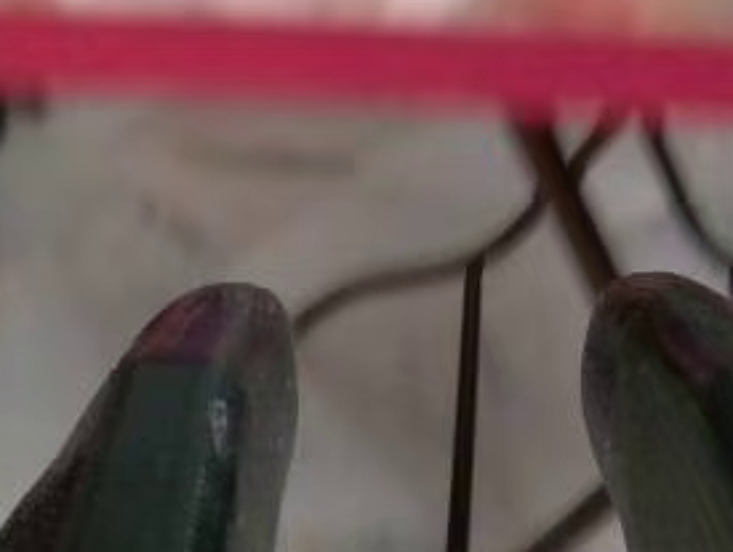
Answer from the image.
Seen from the camera, which is farther off, pixel [201, 438] or pixel [166, 54]?

Pixel [166, 54].

How far is pixel [731, 374] from me, looking through this camera? No need to be exact.

Roughly 0.07 metres.

Ranking pixel [179, 537] and pixel [299, 12] by distance from the camera, which comes out farther?

Pixel [299, 12].

If you measured straight from pixel [465, 65] to pixel [299, 12] with a ruler, what would you get? No need to be exact.

Roughly 0.03 metres.

For this image, is the camera closer to pixel [617, 396] or not, when compared with pixel [465, 65]?

Yes.

